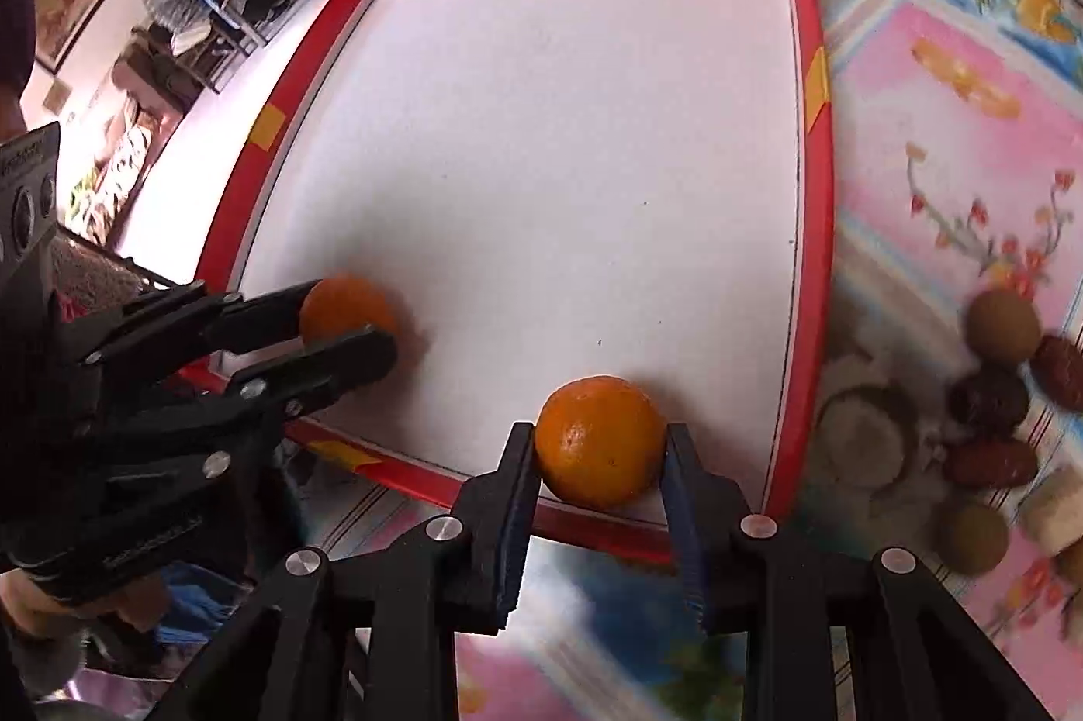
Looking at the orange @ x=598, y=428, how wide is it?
about 1.2 in

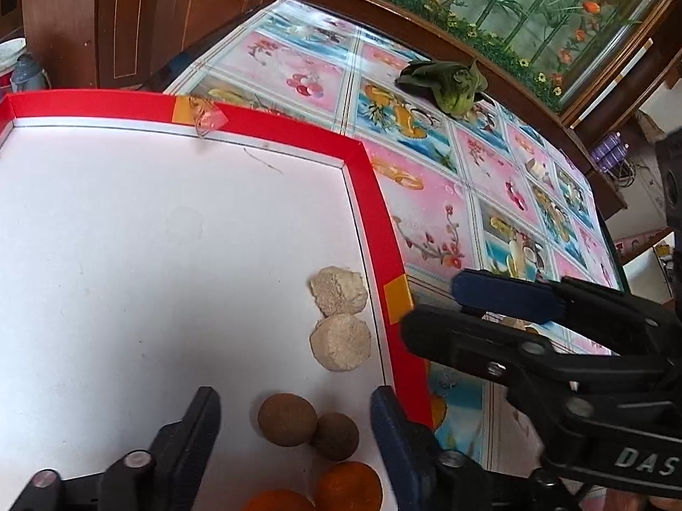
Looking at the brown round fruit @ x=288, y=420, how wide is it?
about 1.0 in

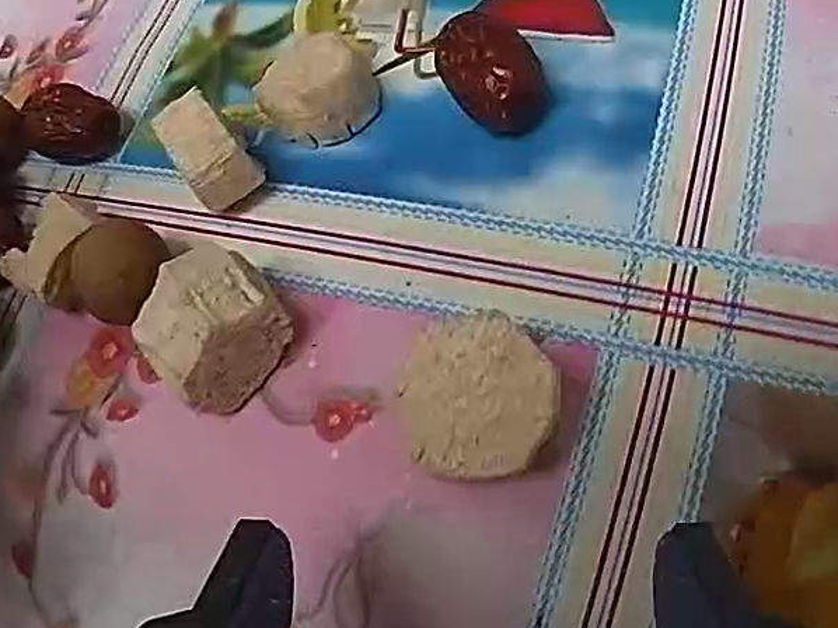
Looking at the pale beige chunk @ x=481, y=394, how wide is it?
about 1.0 in

